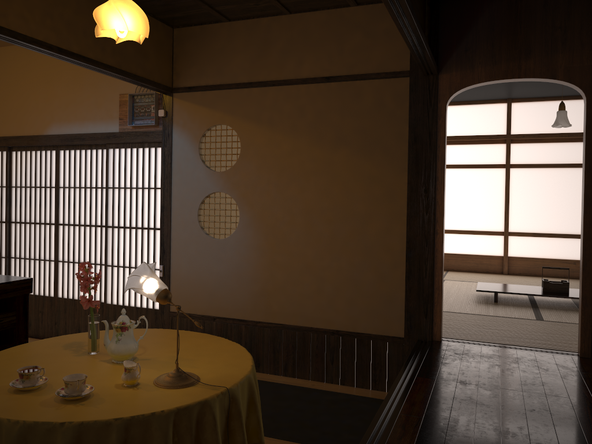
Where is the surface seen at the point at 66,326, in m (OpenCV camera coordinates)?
(-2.35, 1.22, 5.23)

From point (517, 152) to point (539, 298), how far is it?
6597mm

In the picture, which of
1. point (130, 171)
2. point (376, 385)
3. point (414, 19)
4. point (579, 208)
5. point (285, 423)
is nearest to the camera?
point (414, 19)

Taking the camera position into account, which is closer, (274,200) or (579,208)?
(274,200)

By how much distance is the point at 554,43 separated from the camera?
357cm

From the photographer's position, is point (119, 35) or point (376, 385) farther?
point (376, 385)

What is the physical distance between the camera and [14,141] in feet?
17.7

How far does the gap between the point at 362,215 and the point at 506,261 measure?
439 cm

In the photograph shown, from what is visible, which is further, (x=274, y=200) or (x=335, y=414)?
(x=274, y=200)

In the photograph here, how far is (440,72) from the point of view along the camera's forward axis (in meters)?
3.84

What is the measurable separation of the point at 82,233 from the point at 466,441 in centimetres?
621

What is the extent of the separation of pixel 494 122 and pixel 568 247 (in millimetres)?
3171

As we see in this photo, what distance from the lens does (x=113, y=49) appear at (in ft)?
13.0

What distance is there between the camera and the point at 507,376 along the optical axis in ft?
10.2

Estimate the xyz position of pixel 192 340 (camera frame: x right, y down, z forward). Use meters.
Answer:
(-0.57, 0.74, 2.84)

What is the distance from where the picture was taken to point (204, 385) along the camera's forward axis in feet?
7.07

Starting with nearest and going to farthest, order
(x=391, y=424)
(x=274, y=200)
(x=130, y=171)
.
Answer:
(x=391, y=424)
(x=274, y=200)
(x=130, y=171)

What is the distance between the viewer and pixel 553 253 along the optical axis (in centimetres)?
1116

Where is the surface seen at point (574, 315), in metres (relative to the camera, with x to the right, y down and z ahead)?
(2.63, 1.02, 4.82)

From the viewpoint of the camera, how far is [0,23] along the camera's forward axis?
3.06 metres

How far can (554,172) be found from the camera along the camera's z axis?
36.8 feet

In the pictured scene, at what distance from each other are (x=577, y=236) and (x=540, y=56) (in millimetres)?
4551

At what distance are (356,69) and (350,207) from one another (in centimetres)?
110
